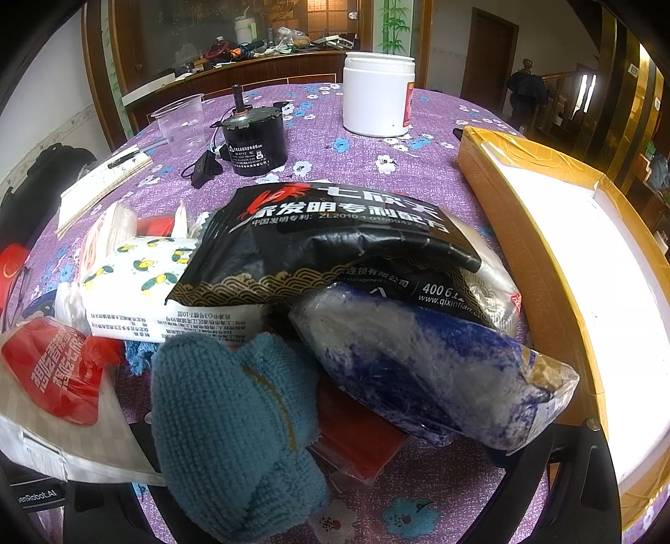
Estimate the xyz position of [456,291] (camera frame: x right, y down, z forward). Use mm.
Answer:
(37, 1, 78)

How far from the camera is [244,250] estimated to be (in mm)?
70

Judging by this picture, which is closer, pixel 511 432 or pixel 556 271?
pixel 511 432

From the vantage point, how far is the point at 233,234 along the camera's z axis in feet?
0.246

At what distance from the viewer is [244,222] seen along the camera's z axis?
7.7 centimetres

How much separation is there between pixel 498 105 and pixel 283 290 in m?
5.333

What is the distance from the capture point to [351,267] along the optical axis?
7.7cm

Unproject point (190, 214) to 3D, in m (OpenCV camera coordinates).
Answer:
(-0.124, -0.060, 0.179)

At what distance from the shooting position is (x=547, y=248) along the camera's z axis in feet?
0.330

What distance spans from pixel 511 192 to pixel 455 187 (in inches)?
2.92

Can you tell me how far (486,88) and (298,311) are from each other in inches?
204.73

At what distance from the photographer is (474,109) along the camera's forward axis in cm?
42.5

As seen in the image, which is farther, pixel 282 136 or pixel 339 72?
pixel 339 72

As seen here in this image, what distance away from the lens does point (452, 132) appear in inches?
11.77

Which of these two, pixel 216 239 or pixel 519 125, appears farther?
pixel 519 125

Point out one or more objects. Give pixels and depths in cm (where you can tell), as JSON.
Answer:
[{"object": "blue-white packet", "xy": [431, 364], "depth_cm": 6.1}, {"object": "white jar", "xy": [377, 100], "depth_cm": 22.9}, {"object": "black motor", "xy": [255, 142], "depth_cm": 18.7}, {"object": "black packet", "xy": [335, 238], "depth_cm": 7.0}, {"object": "teal cloth", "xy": [235, 426]}]

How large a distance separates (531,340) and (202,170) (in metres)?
0.280

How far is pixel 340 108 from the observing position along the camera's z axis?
0.345 m
